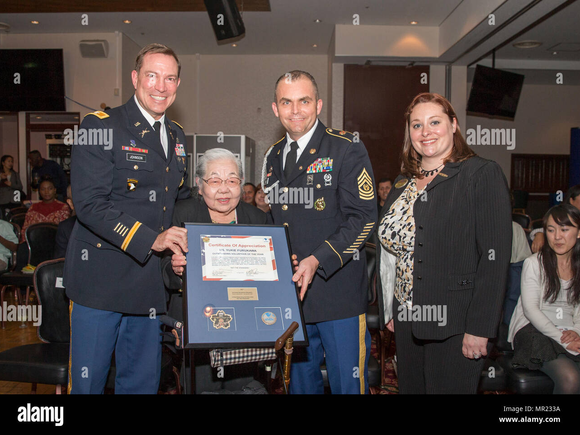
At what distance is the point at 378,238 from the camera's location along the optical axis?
2128 mm

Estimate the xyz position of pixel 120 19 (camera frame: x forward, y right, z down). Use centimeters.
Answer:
(738, -272, -318)

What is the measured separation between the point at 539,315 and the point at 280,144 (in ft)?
5.91

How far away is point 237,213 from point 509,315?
6.82ft

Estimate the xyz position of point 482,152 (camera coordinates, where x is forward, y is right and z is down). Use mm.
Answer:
(10839, 4527, -1539)

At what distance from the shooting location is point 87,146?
1.81 metres

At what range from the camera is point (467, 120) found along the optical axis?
1170 cm

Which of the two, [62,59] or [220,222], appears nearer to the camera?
[220,222]

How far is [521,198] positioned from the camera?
10.1m

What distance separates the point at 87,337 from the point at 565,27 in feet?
27.5

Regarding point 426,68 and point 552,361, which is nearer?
point 552,361

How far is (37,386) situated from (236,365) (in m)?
1.95

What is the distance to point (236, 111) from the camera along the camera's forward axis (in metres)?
9.41

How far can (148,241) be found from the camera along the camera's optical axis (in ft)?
5.89

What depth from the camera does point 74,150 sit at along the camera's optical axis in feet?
6.02

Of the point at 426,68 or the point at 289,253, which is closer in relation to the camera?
the point at 289,253

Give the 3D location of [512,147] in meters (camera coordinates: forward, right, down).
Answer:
(11.65, 5.63, -1.77)

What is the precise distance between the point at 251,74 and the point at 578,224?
772 cm

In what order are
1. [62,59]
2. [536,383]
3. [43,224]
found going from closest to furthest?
1. [536,383]
2. [43,224]
3. [62,59]

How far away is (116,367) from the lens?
1.99 meters

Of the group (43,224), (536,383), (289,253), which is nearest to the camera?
(289,253)

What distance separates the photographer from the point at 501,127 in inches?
466

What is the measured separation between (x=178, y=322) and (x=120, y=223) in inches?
19.1
